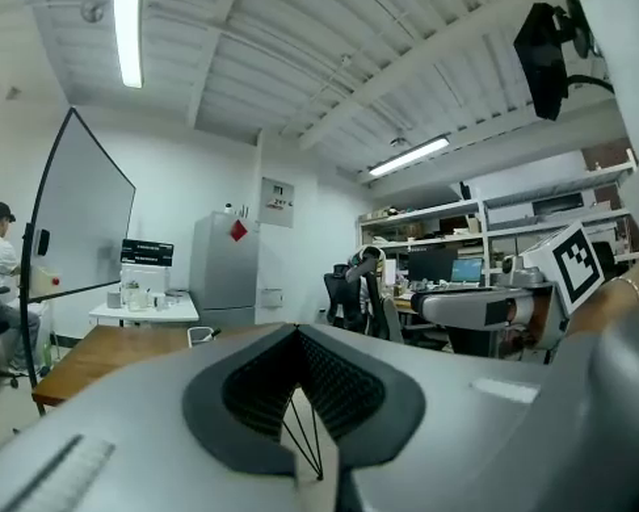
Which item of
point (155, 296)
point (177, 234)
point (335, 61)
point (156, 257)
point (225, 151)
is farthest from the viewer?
point (225, 151)

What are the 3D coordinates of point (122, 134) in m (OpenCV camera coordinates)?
(-2.197, -1.330, 1.314)

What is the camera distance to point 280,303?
233.8cm

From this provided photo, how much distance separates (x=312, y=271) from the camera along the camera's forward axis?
2726mm

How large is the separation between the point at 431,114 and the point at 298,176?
1951 millimetres

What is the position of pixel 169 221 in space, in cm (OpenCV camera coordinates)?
(-159.3, -34.2, 173.3)

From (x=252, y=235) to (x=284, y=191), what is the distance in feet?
3.061

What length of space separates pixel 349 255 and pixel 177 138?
122.34 inches

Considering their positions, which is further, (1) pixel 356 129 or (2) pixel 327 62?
(1) pixel 356 129

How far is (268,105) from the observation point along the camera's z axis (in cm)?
189.5

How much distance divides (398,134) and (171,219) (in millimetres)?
2921

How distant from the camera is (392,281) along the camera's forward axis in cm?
244.1

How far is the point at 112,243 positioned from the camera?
103.8 centimetres

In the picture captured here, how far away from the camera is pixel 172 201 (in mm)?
1748

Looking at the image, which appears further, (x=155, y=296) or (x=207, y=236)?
(x=207, y=236)

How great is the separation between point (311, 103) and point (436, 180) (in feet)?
8.111

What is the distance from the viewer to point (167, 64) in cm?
103.4

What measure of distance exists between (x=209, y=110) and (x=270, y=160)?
3.410 feet

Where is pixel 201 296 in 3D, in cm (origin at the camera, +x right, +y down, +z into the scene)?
(-98.1, 36.2, 148.8)

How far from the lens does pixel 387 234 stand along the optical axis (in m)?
3.742

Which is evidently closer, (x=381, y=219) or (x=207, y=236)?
(x=207, y=236)

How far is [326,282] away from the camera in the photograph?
8.610ft

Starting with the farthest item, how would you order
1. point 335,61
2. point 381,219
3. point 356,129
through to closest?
1. point 381,219
2. point 356,129
3. point 335,61
